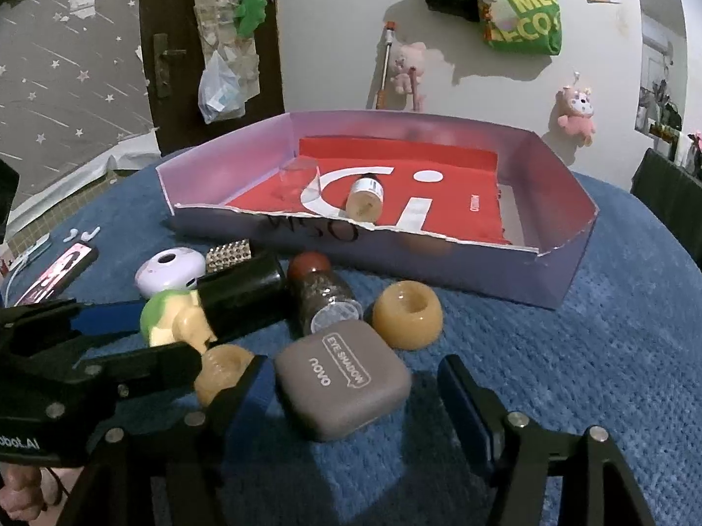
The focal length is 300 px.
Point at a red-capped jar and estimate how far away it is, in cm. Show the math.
Pixel: (325, 295)
Edges: (293, 296), (345, 282)
Size in the image = sqrt((345 - 293)**2 + (296 - 282)**2) = 54 px
Real size ~ 2.7 cm
Depth = focal length * real size / size in the image = 300 * 2.7 / 54 = 15.0 cm
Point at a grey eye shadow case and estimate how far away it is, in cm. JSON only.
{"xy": [345, 383], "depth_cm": 11.0}
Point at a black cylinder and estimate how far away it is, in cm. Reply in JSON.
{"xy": [242, 295], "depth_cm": 13.6}
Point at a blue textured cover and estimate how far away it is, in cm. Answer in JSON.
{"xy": [599, 383], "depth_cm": 11.1}
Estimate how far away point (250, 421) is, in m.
0.09
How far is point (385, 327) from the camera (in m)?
0.14
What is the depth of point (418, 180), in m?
0.30
